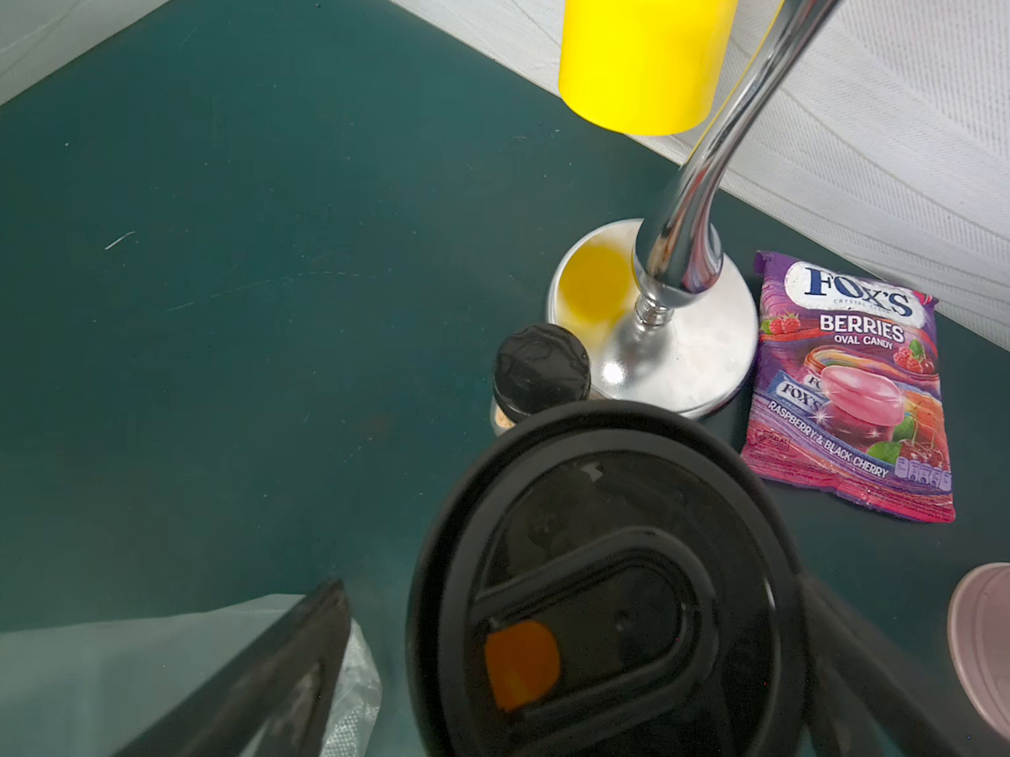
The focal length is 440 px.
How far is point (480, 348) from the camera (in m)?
0.31
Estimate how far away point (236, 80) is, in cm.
38.4
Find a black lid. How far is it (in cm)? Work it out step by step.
Position in the image: (540, 359)
Edges: (493, 385), (586, 352)
Size in the image = sqrt((586 - 493)**2 + (385 - 352)**2) = 99 px
Real size ~ 4.3 cm
Distance = focal length * real size / size in the image = 440 * 4.3 / 99 = 19.1 cm
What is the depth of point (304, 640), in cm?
8.5
